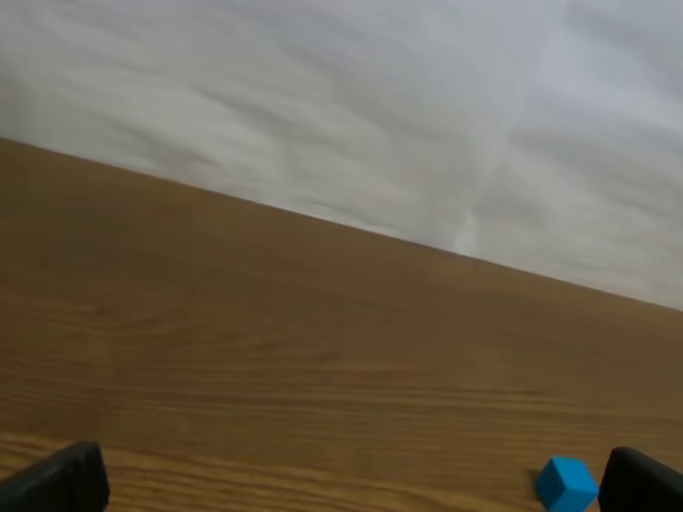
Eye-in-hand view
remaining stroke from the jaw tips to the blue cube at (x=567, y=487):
0.177 meters
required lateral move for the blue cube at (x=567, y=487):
right
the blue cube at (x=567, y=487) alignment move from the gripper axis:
right by 0.139 meters and down by 0.194 meters
